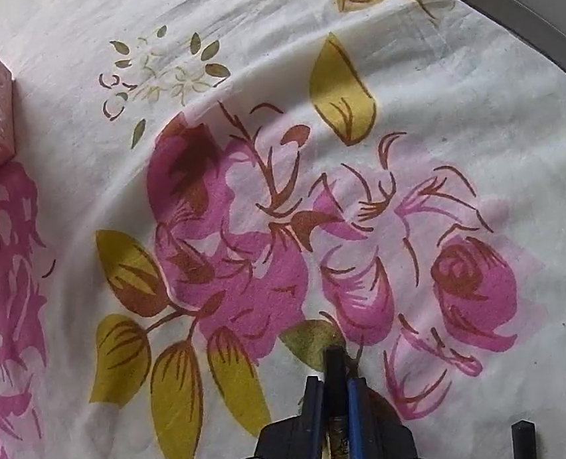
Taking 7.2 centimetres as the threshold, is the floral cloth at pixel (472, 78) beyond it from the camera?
yes
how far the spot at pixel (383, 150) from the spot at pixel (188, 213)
roughly 7.4 centimetres
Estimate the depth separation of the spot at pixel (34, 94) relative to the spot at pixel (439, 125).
roughly 3.7 centimetres
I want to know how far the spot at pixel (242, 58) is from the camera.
roughly 16.9 centimetres
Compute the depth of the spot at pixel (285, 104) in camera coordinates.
roughly 15.6 centimetres
